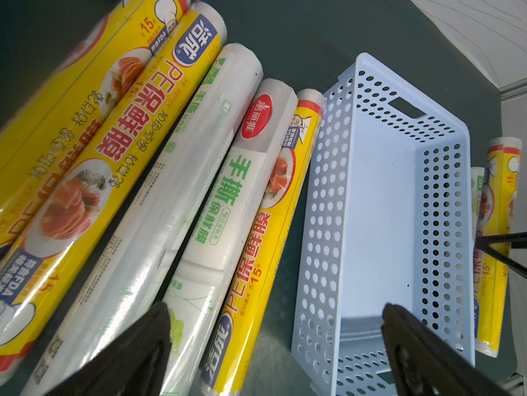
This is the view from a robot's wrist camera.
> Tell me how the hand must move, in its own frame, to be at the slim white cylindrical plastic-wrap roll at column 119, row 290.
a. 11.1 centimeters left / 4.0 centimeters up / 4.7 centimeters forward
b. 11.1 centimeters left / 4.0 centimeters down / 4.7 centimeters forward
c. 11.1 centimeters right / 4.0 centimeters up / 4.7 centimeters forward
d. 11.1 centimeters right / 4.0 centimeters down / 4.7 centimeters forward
b
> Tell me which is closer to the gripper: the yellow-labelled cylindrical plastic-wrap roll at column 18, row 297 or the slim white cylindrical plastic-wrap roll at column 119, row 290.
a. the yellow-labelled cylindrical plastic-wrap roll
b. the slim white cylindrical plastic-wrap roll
b
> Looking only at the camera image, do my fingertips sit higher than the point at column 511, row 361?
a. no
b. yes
b
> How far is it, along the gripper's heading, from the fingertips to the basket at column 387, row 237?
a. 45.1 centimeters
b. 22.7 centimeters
b
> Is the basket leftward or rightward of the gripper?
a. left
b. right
b
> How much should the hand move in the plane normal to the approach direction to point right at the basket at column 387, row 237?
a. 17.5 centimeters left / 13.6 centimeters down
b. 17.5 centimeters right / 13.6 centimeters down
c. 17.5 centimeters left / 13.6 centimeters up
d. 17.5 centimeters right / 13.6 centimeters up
b
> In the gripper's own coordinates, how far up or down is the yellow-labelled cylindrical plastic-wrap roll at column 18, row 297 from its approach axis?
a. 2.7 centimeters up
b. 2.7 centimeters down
b
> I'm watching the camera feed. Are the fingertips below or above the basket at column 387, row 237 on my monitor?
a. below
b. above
a
